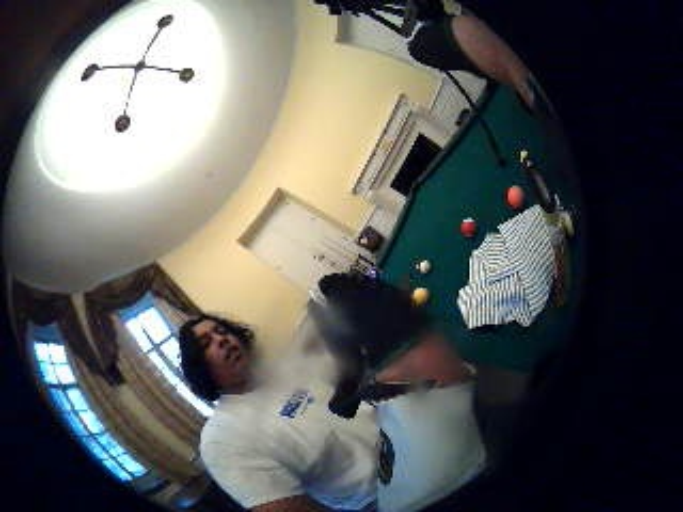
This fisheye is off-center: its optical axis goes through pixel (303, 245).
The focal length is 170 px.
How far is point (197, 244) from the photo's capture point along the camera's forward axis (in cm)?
304.0

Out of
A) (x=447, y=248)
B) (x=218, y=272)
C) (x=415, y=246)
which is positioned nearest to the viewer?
(x=447, y=248)

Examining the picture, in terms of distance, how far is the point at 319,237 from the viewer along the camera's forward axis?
3.495m

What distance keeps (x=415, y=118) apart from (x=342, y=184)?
73.17 inches

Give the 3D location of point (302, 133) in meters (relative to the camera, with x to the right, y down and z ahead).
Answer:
(-0.026, -2.284, 2.977)

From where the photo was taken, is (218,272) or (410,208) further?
(218,272)

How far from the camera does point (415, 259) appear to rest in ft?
2.411

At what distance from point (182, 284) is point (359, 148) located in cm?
405.2

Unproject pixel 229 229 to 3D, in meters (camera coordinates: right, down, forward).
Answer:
(-1.576, -0.329, 3.345)

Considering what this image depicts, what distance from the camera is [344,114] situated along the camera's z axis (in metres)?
2.537

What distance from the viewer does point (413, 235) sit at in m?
0.925

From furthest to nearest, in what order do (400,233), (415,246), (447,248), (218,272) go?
(218,272)
(400,233)
(415,246)
(447,248)

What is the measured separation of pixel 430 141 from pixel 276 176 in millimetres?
3114

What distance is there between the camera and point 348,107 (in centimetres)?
245.6

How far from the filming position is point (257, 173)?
3560 millimetres

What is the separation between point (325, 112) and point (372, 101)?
92.3cm

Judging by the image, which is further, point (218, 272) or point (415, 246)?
point (218, 272)

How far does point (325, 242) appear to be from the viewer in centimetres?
345.7

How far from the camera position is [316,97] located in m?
2.571

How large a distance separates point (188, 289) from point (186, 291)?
0.178 ft

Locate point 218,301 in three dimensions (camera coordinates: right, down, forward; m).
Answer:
(-1.382, 0.941, 2.436)

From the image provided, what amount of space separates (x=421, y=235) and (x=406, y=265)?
19.9 cm

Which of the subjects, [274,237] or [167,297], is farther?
[274,237]
